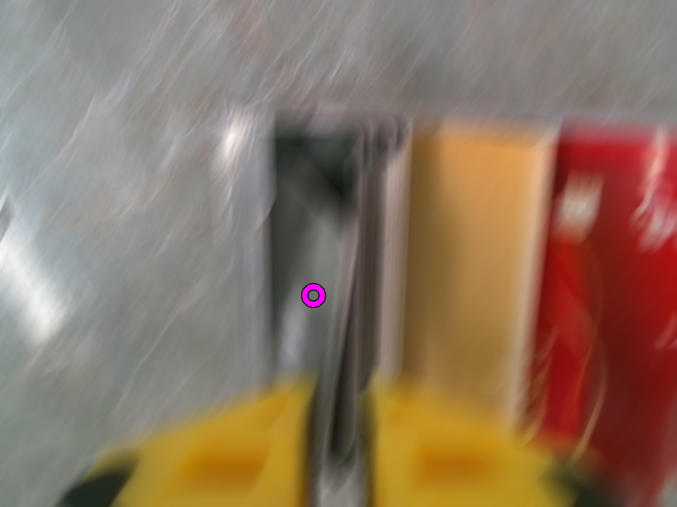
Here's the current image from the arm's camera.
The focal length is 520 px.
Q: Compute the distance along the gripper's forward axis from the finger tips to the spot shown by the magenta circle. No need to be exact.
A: about 4 centimetres
